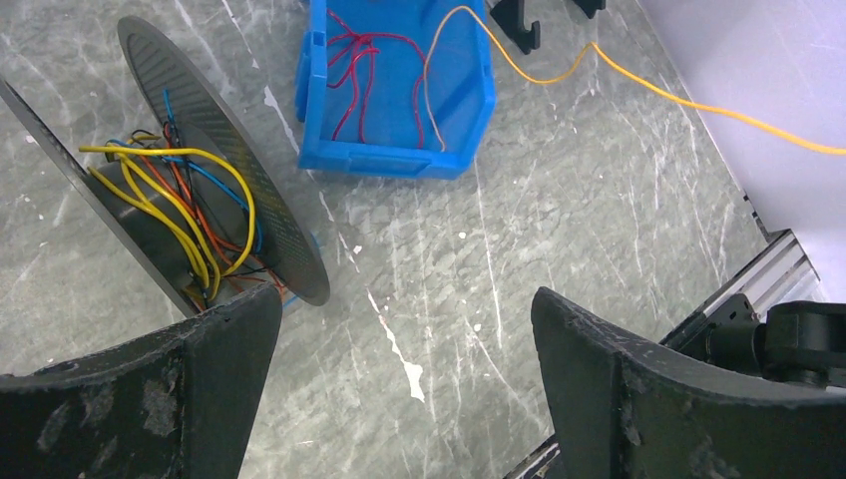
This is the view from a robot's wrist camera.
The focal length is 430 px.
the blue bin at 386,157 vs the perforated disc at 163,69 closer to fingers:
perforated disc
